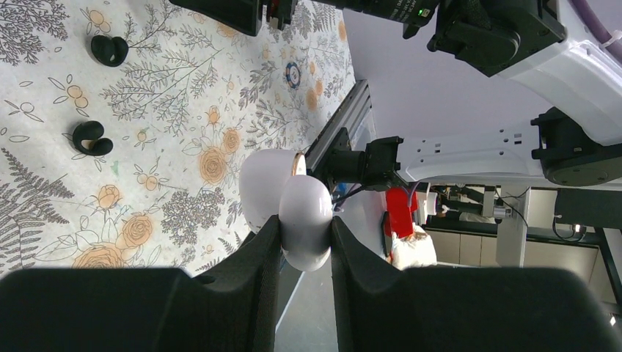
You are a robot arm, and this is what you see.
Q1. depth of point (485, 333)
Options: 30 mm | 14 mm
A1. 30 mm

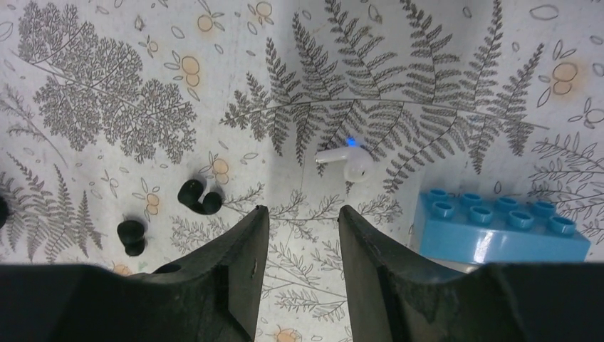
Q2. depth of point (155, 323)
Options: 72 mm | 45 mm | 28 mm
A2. 45 mm

